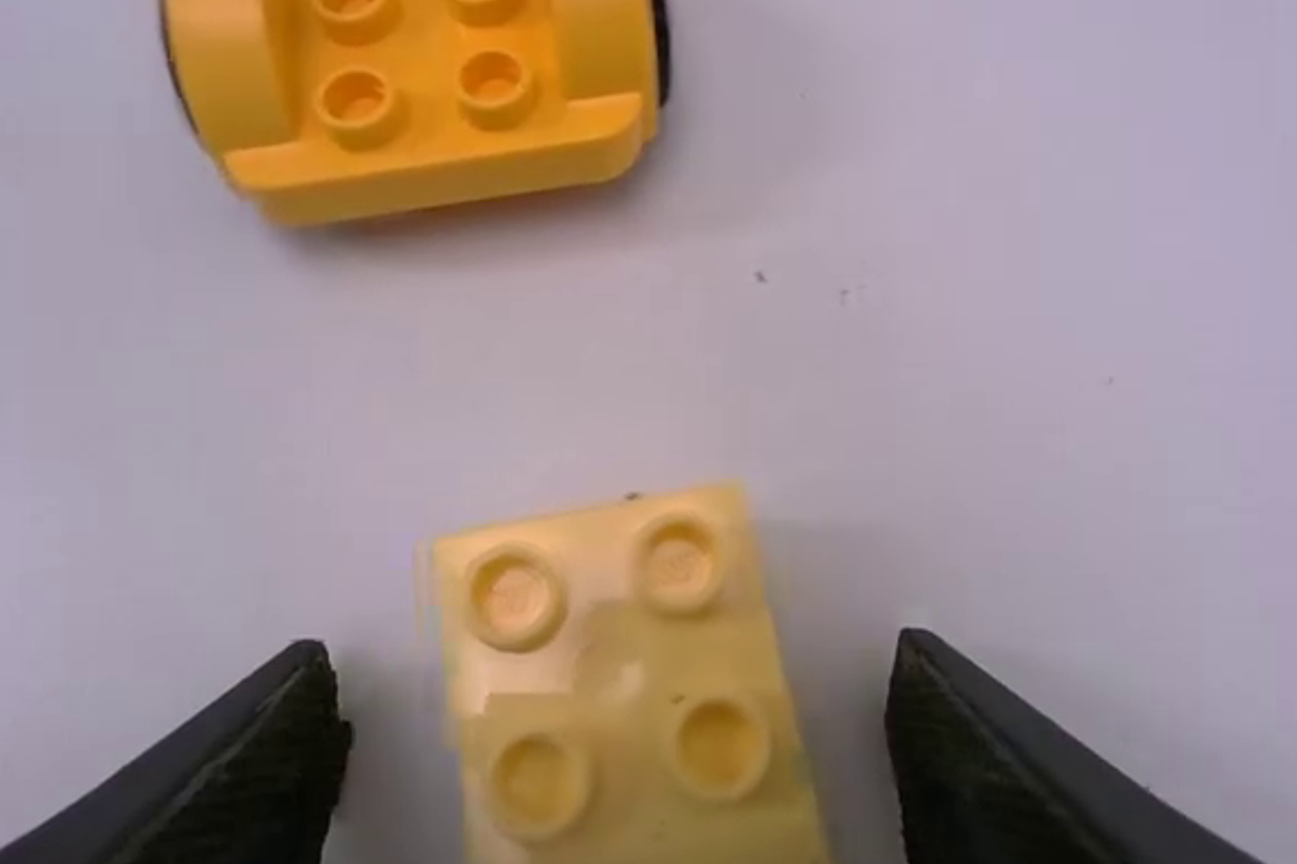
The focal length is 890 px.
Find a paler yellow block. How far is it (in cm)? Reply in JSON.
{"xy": [622, 724], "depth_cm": 7.7}
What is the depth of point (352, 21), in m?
0.106
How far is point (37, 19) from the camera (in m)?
0.140
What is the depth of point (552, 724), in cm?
7.7
